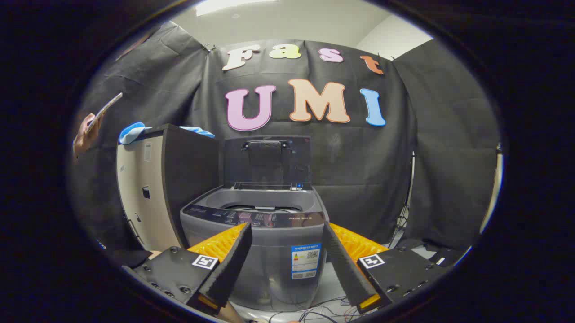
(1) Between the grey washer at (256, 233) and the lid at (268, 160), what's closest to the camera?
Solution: It's the grey washer.
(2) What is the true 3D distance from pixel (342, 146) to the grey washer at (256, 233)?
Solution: About 68.9 centimetres, straight-line.
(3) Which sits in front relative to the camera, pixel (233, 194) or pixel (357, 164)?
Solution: Pixel (233, 194), I think.
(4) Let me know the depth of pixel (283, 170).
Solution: That's 64.1 centimetres.
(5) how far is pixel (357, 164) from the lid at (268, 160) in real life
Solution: Around 49.8 centimetres, point to point.
